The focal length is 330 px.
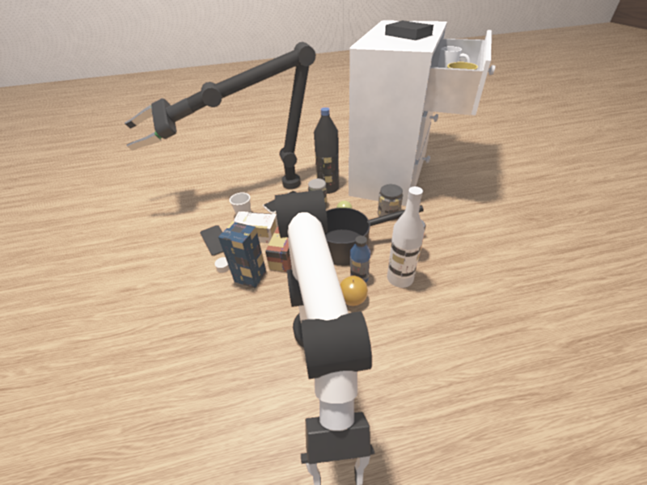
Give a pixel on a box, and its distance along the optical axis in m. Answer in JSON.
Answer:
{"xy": [243, 254], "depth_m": 0.849}

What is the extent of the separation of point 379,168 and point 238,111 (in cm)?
116.9

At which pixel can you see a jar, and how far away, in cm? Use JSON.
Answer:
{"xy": [390, 200], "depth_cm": 107.8}

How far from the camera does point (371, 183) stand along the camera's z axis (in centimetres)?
118.4

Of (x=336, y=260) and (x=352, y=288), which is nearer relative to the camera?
(x=352, y=288)

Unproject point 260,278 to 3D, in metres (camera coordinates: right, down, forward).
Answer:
(-0.184, 0.106, 0.961)

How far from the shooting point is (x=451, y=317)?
0.84 m

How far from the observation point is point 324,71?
2.43 metres

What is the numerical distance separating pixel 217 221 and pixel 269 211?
0.626ft

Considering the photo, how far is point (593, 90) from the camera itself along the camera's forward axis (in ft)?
6.35

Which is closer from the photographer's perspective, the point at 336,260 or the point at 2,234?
the point at 336,260

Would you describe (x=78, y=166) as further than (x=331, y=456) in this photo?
Yes

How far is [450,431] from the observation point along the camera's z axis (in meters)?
0.65

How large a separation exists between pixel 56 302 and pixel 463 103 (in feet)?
4.24

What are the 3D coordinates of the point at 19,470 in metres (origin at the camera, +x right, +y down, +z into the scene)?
(-0.590, 0.443, 0.636)

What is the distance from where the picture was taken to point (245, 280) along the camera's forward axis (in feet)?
3.06

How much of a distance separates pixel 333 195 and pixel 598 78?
6.819 feet

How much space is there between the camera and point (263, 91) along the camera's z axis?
7.090 feet

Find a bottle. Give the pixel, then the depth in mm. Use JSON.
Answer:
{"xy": [327, 151], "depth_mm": 1150}

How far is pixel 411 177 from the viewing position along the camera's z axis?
43.73 inches
